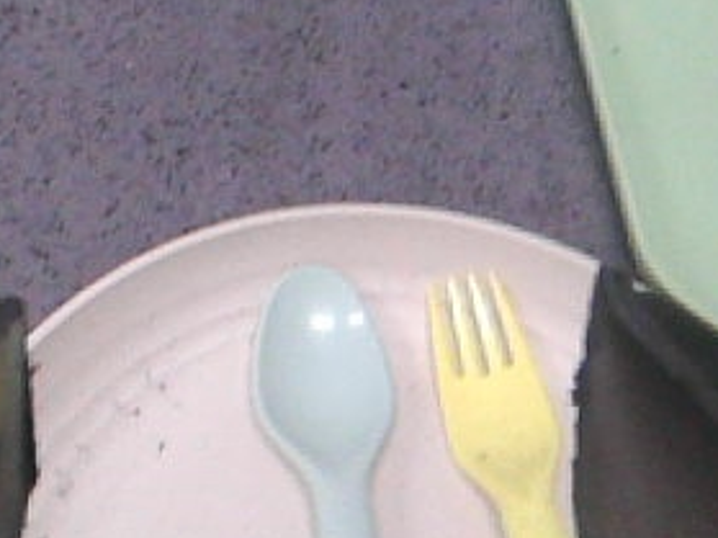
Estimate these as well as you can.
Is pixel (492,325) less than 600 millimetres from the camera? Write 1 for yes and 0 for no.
1

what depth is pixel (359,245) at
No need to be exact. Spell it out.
Three hundred twenty-one millimetres.

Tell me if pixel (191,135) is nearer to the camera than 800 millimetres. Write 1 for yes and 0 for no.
1

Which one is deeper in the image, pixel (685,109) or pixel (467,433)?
Pixel (685,109).

